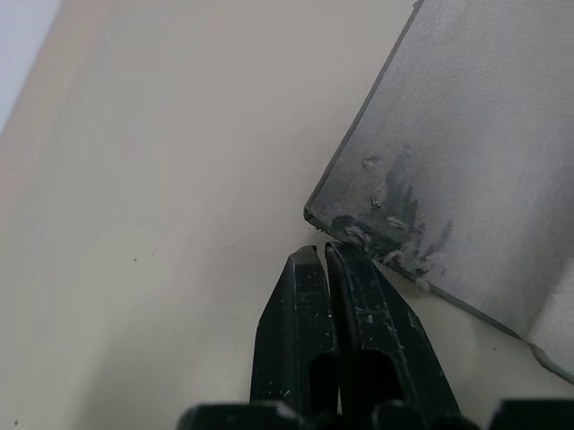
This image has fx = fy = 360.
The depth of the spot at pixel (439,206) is 97 mm.
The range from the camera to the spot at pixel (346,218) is 107 mm.
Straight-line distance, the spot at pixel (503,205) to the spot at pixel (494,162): 14 mm.
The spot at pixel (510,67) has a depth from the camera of 110 mm.
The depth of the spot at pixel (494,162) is 103 mm.
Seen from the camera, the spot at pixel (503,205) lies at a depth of 98 mm.
